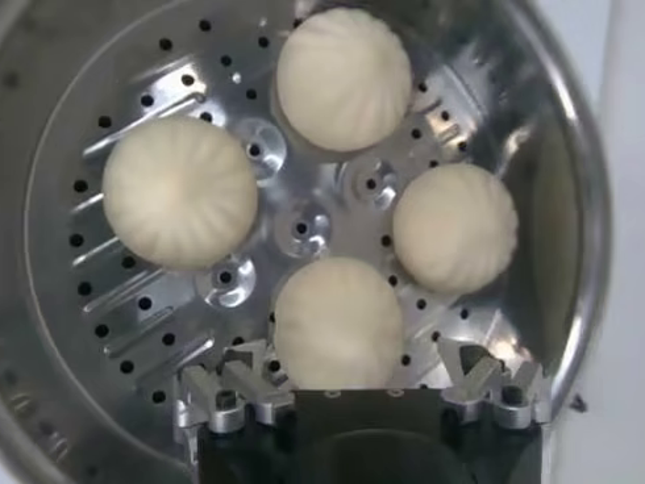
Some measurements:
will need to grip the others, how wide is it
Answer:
71 mm.
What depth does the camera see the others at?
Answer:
195 mm.
